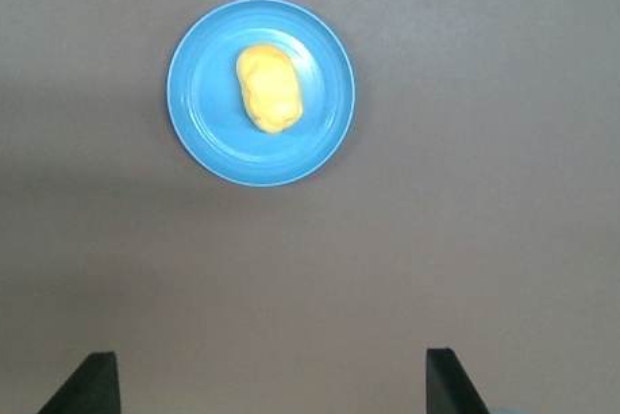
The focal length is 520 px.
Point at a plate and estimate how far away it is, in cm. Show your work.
Location: (215, 129)
Endpoints: (168, 92), (354, 92)
Size in pixels = 354 - 168 = 186 px
Real size ≈ 19.5 cm
Distance from the camera = focal length * real size / size in pixels = 520 * 19.5 / 186 = 54.5 cm
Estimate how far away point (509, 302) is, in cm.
63.8
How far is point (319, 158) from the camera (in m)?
0.568
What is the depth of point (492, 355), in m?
0.653
